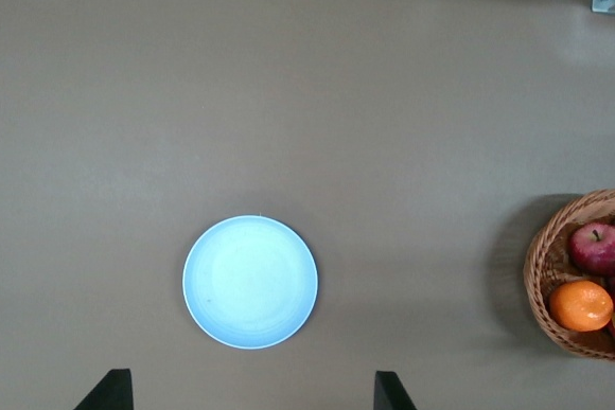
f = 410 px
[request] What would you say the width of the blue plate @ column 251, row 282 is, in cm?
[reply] 20.2 centimeters
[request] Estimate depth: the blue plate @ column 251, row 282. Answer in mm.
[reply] 630 millimeters
